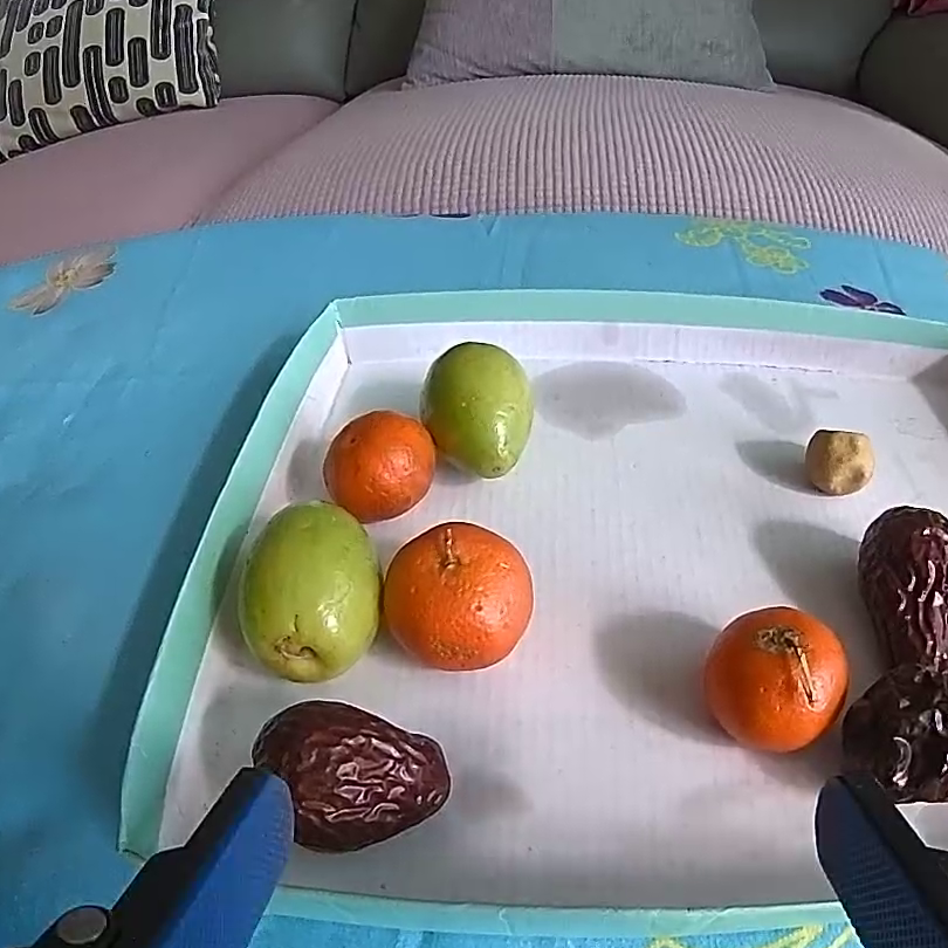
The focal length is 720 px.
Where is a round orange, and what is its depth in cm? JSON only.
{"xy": [458, 586], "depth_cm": 17.4}
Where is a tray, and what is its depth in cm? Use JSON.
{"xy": [659, 508], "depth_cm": 23.2}
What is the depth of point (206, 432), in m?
0.264
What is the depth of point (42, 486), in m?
0.247
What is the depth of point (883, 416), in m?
0.269
